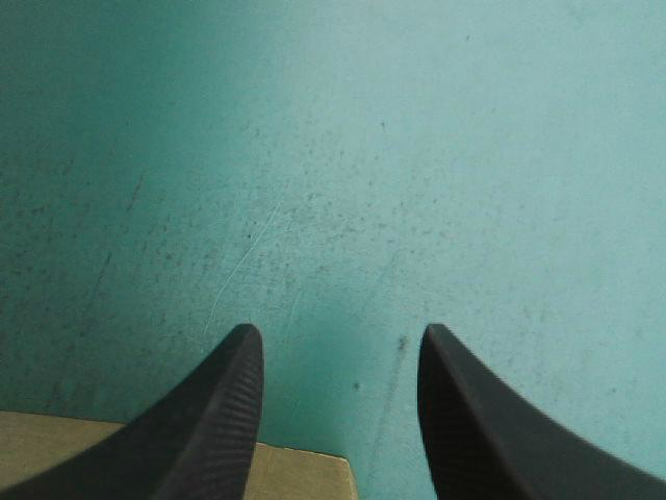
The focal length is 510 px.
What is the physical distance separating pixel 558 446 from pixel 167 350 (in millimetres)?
281

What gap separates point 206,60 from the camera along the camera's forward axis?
0.346 metres

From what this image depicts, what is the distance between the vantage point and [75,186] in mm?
332

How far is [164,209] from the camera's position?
13.01 inches

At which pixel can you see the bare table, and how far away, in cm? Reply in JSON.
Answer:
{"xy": [416, 155], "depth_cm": 33.8}

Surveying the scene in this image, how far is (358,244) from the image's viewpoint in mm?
328

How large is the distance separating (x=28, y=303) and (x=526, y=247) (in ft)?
1.023

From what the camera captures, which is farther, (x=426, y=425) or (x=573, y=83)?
(x=573, y=83)

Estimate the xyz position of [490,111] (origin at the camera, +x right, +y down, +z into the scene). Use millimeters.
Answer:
(106, -75, 343)

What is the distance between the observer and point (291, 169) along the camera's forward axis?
1.100 ft

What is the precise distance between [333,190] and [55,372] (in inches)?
7.97

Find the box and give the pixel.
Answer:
(301, 473)

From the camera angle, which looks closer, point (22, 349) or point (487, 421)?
point (487, 421)

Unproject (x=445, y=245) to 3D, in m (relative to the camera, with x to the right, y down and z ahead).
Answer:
(0.073, 0.013, 0.328)

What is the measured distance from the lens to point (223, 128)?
1.112ft

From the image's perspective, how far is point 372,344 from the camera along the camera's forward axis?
318 mm

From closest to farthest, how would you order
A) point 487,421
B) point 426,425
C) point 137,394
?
point 487,421 → point 426,425 → point 137,394

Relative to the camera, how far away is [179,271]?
1.064ft

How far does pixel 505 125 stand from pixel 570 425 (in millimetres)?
190
